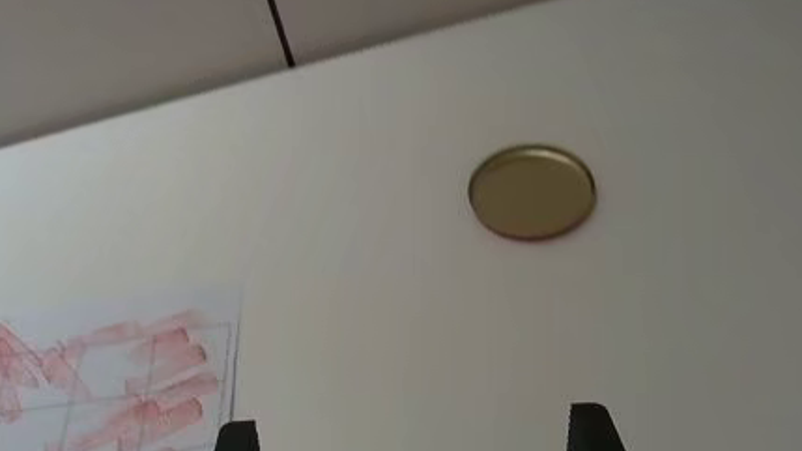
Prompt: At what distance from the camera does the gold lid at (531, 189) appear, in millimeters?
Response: 389 mm.

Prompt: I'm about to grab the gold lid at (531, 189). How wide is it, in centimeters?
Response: 6.6 cm.

